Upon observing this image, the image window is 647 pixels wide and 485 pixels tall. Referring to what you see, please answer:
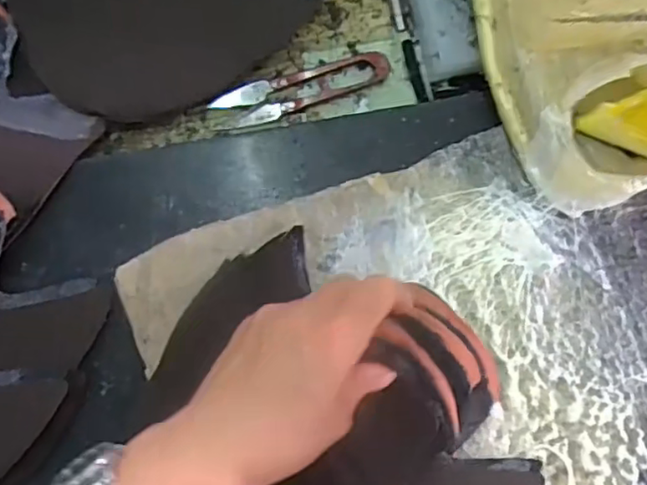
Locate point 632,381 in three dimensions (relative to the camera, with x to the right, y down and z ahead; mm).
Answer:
(183, 83, 364)

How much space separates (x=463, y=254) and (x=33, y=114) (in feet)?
0.866

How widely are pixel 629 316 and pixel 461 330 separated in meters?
0.111

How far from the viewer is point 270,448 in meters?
0.253

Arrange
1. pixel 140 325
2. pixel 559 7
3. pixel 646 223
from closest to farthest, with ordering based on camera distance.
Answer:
1. pixel 559 7
2. pixel 140 325
3. pixel 646 223

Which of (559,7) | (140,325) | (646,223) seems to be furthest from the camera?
(646,223)

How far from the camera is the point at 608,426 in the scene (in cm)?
35.9

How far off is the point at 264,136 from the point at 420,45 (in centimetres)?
12.7

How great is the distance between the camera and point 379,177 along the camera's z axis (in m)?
0.360

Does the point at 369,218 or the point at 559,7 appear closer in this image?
the point at 559,7

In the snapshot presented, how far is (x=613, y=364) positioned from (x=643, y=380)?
21mm

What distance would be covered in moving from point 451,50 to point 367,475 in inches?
10.01

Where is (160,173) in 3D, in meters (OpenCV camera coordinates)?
(-0.095, -0.040, 0.357)

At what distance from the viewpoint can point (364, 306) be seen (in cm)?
28.0

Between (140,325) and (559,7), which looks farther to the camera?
(140,325)

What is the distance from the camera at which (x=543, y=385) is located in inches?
13.97

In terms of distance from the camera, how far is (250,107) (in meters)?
0.393

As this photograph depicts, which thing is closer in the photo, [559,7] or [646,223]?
[559,7]

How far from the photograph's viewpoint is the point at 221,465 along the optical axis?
24.6cm

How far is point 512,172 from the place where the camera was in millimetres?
369

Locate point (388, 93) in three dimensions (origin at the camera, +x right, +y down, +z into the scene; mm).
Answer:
(42, -97, 400)

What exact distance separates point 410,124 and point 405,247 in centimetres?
7.6

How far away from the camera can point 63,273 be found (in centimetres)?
34.3
